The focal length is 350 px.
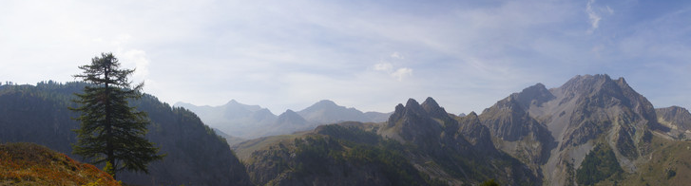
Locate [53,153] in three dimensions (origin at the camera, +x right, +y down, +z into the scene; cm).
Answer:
(-1870, 404, 2514)

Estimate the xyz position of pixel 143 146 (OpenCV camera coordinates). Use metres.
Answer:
(-16.54, 4.60, 31.32)

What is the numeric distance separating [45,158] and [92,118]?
7312mm

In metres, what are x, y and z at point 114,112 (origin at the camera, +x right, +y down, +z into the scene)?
(-18.06, 1.65, 30.30)

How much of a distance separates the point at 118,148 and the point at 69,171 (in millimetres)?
8087

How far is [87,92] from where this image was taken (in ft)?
103

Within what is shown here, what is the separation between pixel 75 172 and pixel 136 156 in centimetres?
853

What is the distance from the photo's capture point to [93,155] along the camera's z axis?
3052cm

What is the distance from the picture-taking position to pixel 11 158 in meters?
21.6

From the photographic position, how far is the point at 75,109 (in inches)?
1201

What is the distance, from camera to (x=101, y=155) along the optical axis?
1294 inches

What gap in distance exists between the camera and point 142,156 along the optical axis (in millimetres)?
31497

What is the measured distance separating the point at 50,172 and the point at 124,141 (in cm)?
1000

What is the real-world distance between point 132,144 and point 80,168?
6.70 meters

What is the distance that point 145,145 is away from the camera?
31372mm

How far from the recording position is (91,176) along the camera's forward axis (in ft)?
75.2

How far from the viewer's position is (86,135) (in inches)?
1202
